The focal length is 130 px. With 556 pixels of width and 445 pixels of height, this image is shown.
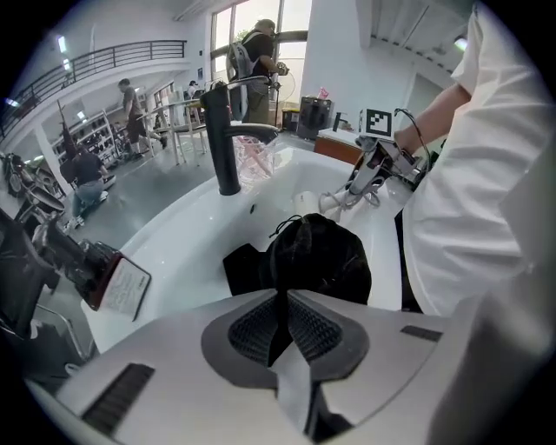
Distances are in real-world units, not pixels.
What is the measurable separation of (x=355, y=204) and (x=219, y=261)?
0.32 m

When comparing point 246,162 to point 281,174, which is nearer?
point 246,162

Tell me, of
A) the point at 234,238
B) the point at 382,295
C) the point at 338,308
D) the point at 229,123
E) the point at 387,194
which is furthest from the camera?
the point at 387,194

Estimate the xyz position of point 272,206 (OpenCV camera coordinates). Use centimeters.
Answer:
(-1.9, -4.5, 31.8)

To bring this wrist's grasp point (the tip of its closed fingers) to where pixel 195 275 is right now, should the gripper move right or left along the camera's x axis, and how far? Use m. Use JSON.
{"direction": "left", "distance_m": 0.122}

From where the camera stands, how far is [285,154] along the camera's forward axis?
0.40 meters

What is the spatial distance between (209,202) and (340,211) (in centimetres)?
28.6

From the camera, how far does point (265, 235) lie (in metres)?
0.30

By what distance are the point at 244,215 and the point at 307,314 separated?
0.20 metres

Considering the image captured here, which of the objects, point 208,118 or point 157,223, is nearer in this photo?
point 208,118

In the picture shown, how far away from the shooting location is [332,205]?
11.79 inches

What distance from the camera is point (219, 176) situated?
21.6 centimetres

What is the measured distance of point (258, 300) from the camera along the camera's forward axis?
0.279 ft

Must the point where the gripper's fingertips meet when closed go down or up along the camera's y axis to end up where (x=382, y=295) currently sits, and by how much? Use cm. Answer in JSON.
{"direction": "down", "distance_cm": 3.9}

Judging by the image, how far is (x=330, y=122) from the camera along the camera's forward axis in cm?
214.0

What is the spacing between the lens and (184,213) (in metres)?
0.20

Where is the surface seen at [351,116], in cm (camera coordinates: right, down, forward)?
(148.4, -227.2, 207.1)

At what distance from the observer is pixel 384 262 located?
0.546 ft

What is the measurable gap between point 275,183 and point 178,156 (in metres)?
1.83

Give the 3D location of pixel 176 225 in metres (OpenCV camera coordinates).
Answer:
(-0.167, 0.001, 0.181)

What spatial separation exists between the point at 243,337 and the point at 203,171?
1568 mm

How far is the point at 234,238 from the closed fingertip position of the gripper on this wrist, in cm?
14.9

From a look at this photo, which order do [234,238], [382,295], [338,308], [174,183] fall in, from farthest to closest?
[174,183] > [234,238] > [382,295] > [338,308]

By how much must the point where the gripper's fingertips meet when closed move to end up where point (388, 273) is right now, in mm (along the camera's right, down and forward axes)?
(152, 18, 45)

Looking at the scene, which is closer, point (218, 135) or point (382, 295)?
point (382, 295)

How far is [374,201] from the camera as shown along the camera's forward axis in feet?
0.91

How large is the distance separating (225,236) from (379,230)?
27.6 cm
